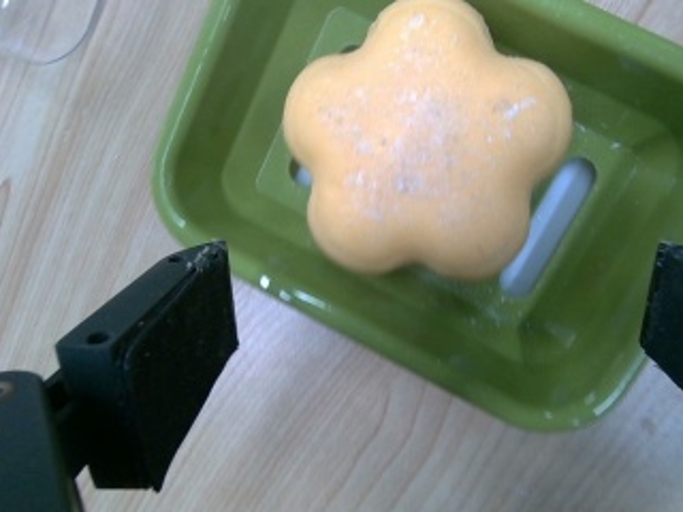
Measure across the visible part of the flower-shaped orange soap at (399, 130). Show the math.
True span ≈ 5.8 cm
Edges: (315, 62), (526, 233)
Span in the image = √((526 − 315)² + (233 − 62)²) = 272 px
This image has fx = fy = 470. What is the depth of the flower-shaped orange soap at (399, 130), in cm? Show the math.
Depth = focal length × true span ÷ span in the image = 470 × 5.8 ÷ 272 = 10.0 cm
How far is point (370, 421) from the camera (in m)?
0.15
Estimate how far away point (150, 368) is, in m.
0.07
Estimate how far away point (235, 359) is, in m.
0.16
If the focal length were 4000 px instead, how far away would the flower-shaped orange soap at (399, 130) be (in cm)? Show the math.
Depth = focal length × true span ÷ span in the image = 4000 × 5.8 ÷ 272 = 85.3 cm
